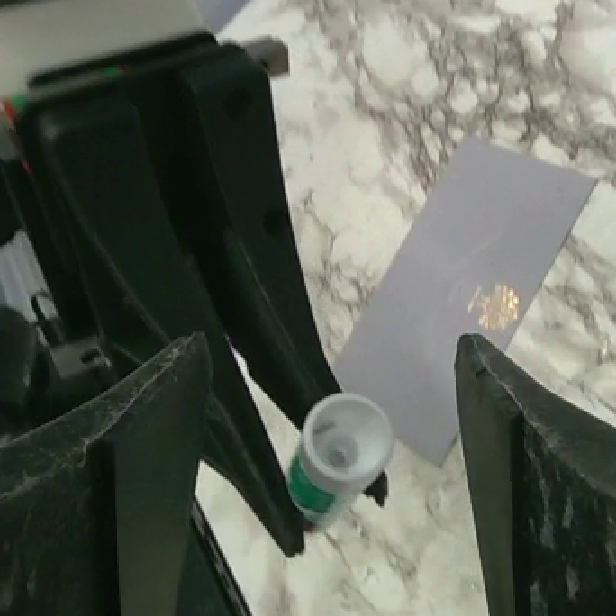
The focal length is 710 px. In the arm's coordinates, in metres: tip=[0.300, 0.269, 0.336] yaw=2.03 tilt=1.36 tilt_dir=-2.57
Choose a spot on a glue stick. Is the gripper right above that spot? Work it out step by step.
Glue stick: pixel (343, 452)
Going straight down, the gripper lands at: (602, 508)
Gap right in the picture ≈ -0.005 m
Gap up in the picture ≈ -0.019 m (as if seen from straight overhead; perspective puts the point's pixel above the landing spot)
Picture right, in the arm's axes = (cos(yaw), sin(yaw)) = (cos(2.03), sin(2.03)) = (-0.443, 0.896)
Picture up, in the arm's axes = (-sin(yaw), cos(yaw)) = (-0.896, -0.443)
Move = gap right × picture right + gap up × picture up = -0.005 × (-0.443, 0.896) + (-0.019) × (-0.896, -0.443) = (0.019, 0.004) m
Target = tip + move = (0.300, 0.269) + (0.019, 0.004) = (0.319, 0.273) m
Length of the move = √(0.019² + 0.004²) = 0.019 m
Lined up (within 0.02 m)? 0.019 < 0.02, so yes
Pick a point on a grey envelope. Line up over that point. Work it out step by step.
Grey envelope: pixel (467, 272)
Going straight down, the gripper lands at: (602, 508)
Gap right in the picture ≈ -0.067 m
Gap up in the picture ≈ 0.162 m
Picture right, in the arm's axes = (cos(yaw), sin(yaw)) = (cos(2.03), sin(2.03)) = (-0.443, 0.896)
Picture up, in the arm's axes = (-sin(yaw), cos(yaw)) = (-0.896, -0.443)
Move = gap right × picture right + gap up × picture up = -0.067 × (-0.443, 0.896) + 0.162 × (-0.896, -0.443) = (-0.115, -0.132) m
Target = tip + move = (0.300, 0.269) + (-0.115, -0.132) = (0.185, 0.137) m
Length of the move = √((-0.115)² + (-0.132)²) = 0.175 m
Lined up before the move (within 0.02 m)? 0.175 ≥ 0.02, so no
